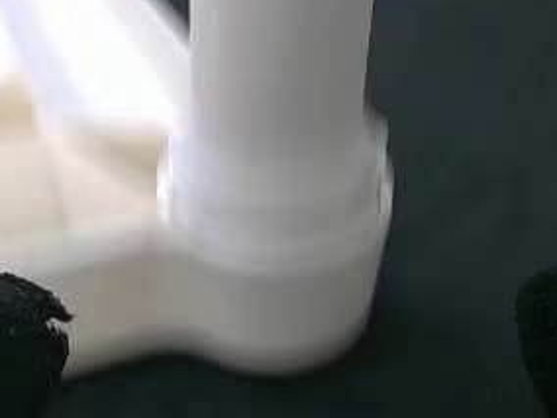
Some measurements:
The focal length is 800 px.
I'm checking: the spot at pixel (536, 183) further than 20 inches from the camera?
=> no
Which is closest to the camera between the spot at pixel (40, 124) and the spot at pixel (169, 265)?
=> spot at pixel (169, 265)
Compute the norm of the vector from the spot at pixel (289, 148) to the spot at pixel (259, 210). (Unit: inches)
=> 0.7
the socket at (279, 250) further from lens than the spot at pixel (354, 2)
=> yes
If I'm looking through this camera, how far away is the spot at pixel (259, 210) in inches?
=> 7.1
